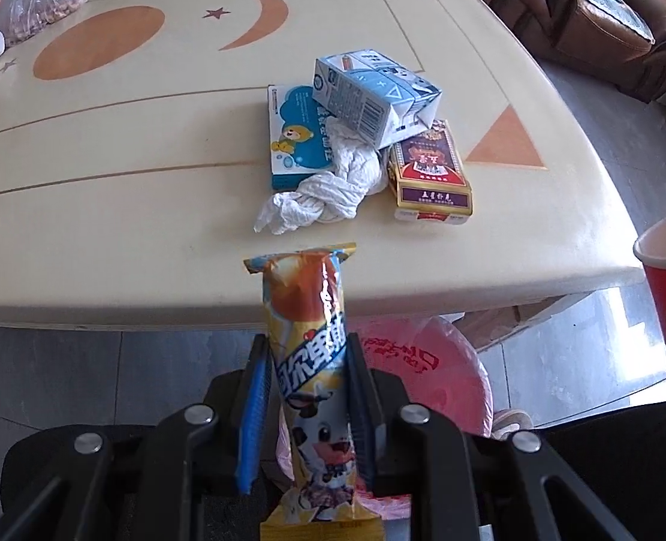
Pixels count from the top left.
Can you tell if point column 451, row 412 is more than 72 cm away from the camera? No
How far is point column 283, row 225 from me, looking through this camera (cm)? 24.2
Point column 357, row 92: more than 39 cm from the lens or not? No
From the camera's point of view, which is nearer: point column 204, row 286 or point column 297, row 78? point column 204, row 286
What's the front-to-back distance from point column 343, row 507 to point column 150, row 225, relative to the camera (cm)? 15.2
